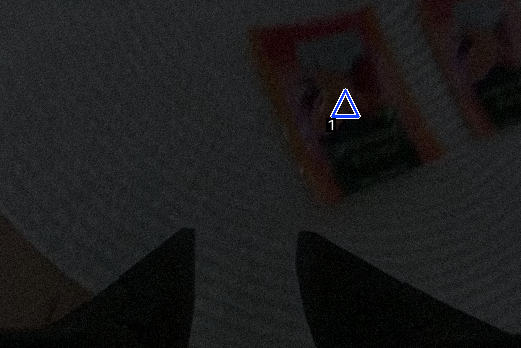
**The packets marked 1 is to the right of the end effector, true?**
yes

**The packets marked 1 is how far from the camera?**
17.0 centimetres

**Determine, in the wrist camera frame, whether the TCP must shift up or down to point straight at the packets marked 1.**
up

